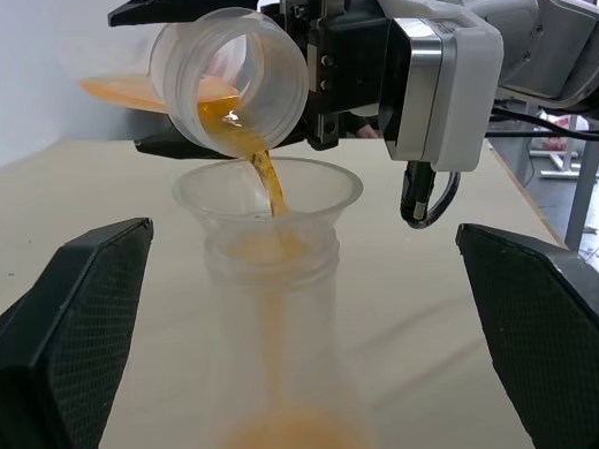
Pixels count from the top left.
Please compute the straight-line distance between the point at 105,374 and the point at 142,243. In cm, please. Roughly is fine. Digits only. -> 3
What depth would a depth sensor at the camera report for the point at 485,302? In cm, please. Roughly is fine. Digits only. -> 9
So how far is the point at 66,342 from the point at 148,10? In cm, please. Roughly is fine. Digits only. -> 12
